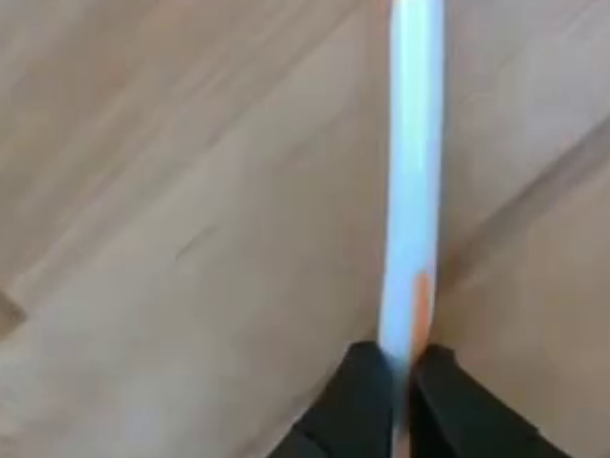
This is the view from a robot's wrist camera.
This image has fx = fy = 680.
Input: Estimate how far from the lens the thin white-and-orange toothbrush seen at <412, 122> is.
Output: About 103 millimetres
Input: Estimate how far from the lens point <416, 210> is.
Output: About 106 millimetres
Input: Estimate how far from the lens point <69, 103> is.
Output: About 104 millimetres
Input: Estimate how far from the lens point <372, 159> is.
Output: About 106 millimetres
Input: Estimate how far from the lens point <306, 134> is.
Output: About 105 millimetres
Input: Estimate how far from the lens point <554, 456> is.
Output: About 68 millimetres
